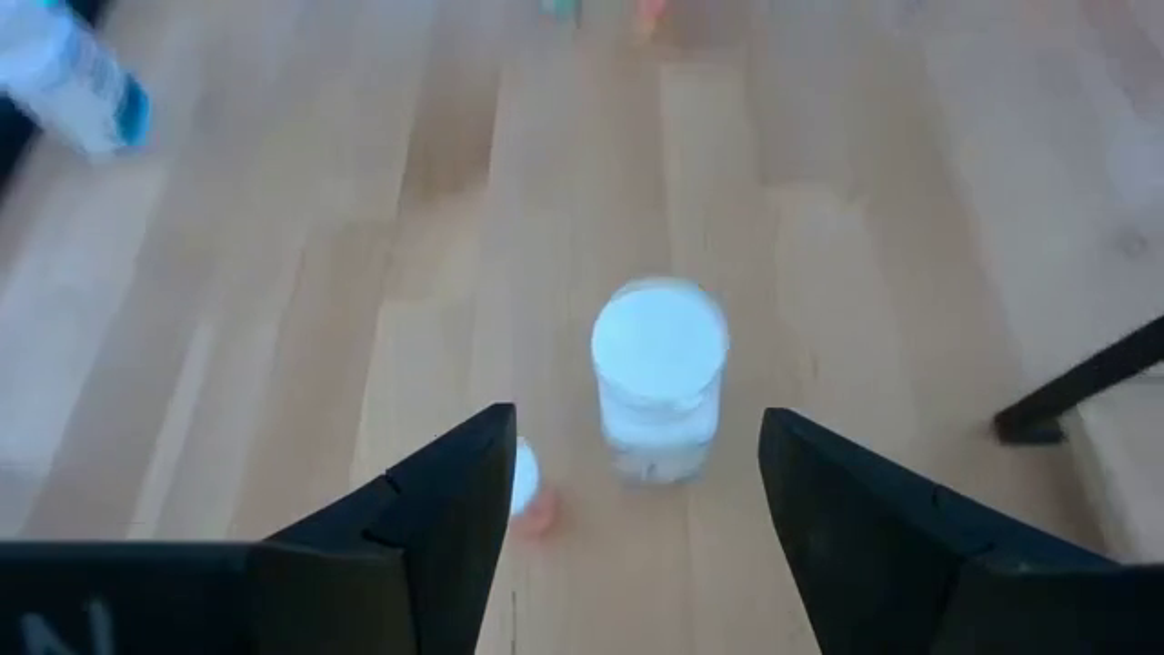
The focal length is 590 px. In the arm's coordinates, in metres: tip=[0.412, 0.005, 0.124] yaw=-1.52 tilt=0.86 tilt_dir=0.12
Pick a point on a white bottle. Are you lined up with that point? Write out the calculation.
White bottle: pixel (661, 326)
Going straight down, the gripper lands at: (645, 550)
Gap right in the image ~ 0.007 m
Gap up in the image ~ 0.047 m
Image right, in the arm's axes = (cos(yaw), sin(yaw)) = (cos(-1.52), sin(-1.52)) = (0.051, -0.999)
Image up, in the arm's axes = (-sin(yaw), cos(yaw)) = (0.999, 0.051)
Move = gap right * image right + gap up * image up = 0.007 * (0.051, -0.999) + 0.047 * (0.999, 0.051) = (0.047, -0.005) m
New position = tip + move = (0.412, 0.005) + (0.047, -0.005) = (0.459, 0.000) m
Length of the move = sqrt(0.047**2 + (-0.005)**2) = 0.047 m
Lined up (within 0.02 m)? 0.047 >= 0.02, so no
